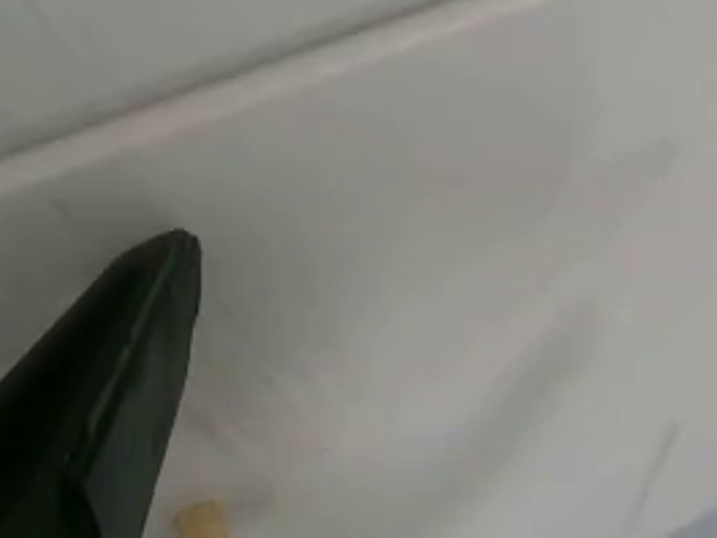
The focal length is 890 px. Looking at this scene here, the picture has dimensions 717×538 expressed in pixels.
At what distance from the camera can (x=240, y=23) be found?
0.455ft

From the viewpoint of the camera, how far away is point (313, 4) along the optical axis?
141 mm

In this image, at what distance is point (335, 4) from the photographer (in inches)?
5.56

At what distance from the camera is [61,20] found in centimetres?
12.9
